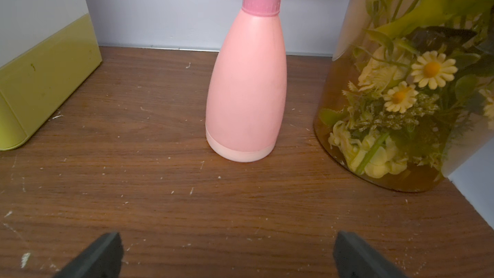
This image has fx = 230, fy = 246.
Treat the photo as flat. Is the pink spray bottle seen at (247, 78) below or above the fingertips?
above

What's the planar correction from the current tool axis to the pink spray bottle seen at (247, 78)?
2.2cm to the right; 2.5cm up

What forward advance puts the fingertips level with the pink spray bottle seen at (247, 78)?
12.8cm

